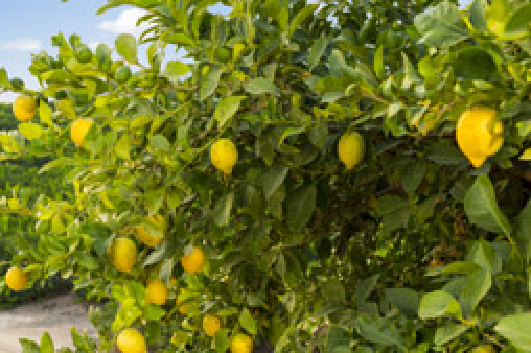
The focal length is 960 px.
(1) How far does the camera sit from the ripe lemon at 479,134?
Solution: 4.3 ft.
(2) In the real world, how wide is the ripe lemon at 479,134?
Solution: My estimate is 0.2 ft.
